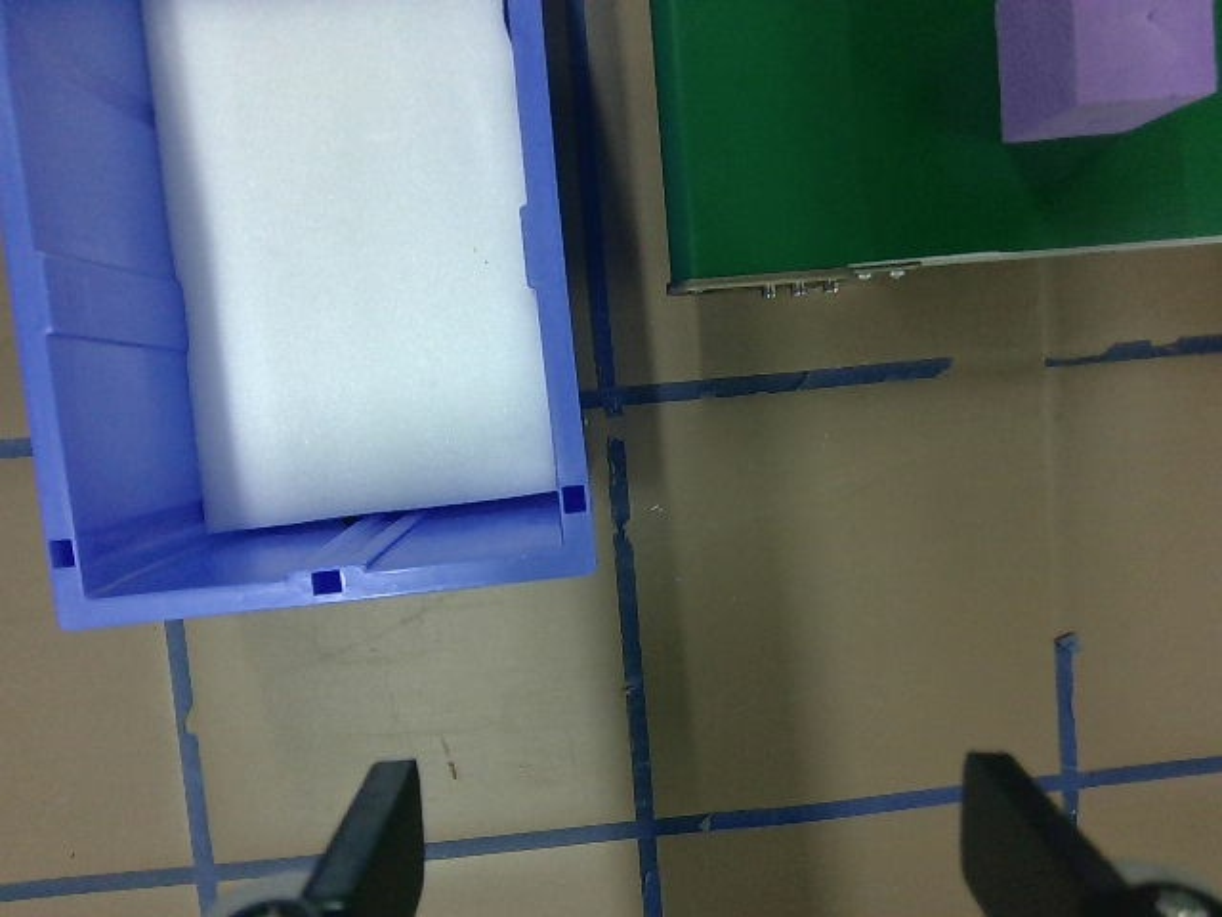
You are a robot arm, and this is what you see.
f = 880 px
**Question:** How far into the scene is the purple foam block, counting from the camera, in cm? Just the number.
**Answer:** 35.2

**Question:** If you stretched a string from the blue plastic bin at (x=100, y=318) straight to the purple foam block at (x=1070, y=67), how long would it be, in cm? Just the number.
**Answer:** 40.1

